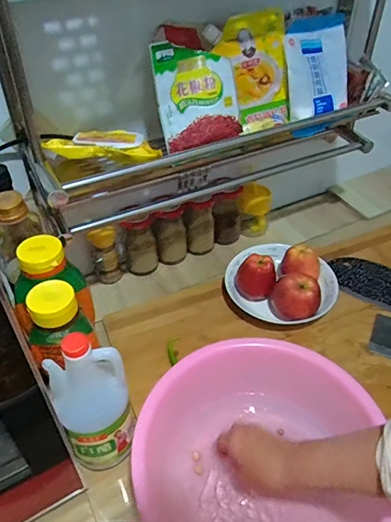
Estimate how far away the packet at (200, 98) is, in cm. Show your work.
Edges: (165, 40), (183, 150)
True size ~ 15.6 cm
Apparent size = sqrt((183 - 165)**2 + (150 - 40)**2) = 111 px
Focal length ~ 450 px
Depth = focal length * true size / apparent size = 450 * 15.6 / 111 = 63.2 cm
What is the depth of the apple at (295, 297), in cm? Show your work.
Edges: (269, 297), (321, 297)
True size ~ 8.3 cm
Apparent size = 321 - 269 = 52 px
Depth = focal length * true size / apparent size = 450 * 8.3 / 52 = 71.8 cm
